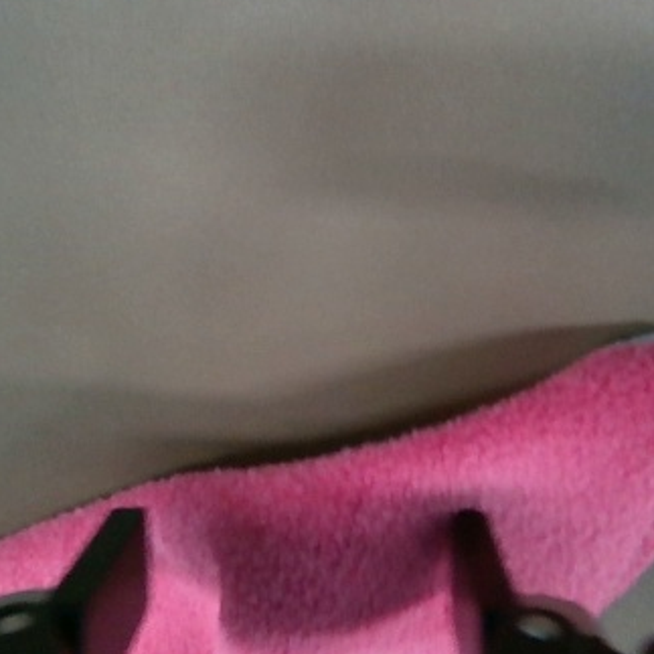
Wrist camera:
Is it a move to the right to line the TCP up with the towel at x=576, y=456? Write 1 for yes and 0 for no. 1
